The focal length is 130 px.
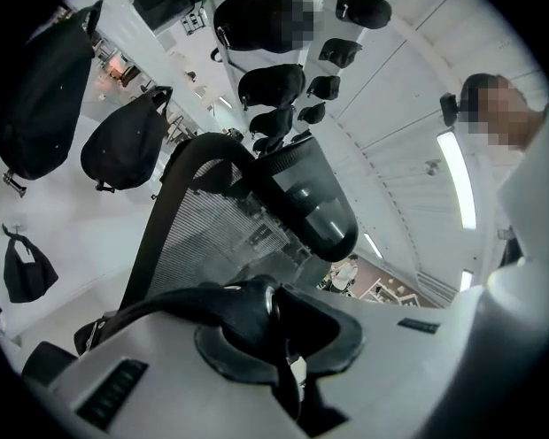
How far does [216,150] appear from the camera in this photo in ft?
0.644

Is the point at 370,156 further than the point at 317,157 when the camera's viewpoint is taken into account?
Yes

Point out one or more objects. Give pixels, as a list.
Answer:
- bag (127, 143)

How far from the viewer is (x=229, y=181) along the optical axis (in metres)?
0.231

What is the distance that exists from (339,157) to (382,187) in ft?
4.020

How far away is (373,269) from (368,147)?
14.206 feet

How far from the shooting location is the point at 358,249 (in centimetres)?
493.2

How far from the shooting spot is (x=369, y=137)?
1.769 m

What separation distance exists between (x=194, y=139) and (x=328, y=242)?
0.386 m

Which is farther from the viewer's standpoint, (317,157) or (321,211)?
(321,211)

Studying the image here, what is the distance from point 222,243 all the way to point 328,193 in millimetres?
272

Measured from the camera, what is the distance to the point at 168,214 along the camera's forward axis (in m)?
0.189

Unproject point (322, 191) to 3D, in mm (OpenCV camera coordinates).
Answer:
(113, -65, 299)

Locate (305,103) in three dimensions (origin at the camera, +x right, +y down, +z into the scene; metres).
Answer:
(0.226, -0.867, 0.794)

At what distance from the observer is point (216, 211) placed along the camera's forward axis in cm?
24.0

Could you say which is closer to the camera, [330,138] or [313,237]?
[313,237]

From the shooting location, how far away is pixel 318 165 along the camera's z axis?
0.849 feet

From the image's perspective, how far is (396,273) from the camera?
11.066 ft
